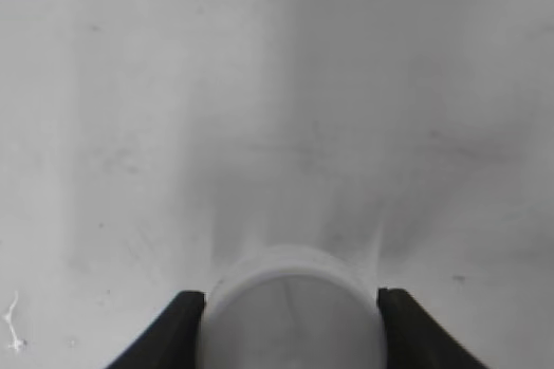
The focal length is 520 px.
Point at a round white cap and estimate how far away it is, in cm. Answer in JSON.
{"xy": [290, 348], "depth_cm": 10.2}
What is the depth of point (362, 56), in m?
0.122
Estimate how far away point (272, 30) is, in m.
0.122
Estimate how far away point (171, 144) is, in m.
0.129
